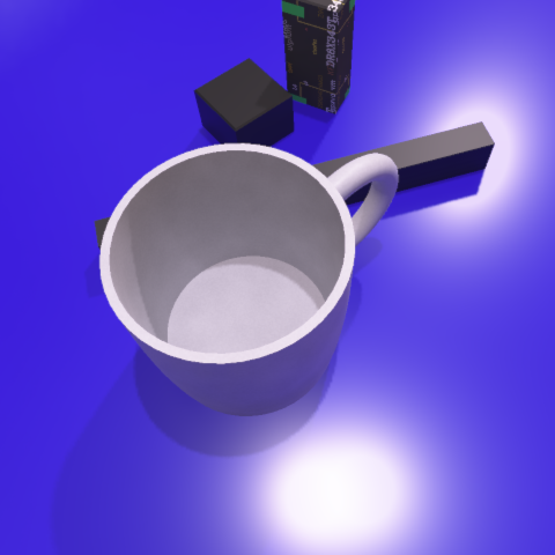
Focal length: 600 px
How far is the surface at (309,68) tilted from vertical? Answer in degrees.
0 degrees.
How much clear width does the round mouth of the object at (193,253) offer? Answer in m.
0.075 m.
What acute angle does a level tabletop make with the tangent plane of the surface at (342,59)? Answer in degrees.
90 degrees.
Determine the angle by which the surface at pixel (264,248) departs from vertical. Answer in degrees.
7 degrees.
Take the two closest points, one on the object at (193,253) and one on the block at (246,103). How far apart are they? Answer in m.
0.050 m.
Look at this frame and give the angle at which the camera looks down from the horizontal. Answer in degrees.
61 degrees.
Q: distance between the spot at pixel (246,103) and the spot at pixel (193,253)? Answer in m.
0.081 m.
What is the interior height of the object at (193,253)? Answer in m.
0.066 m.
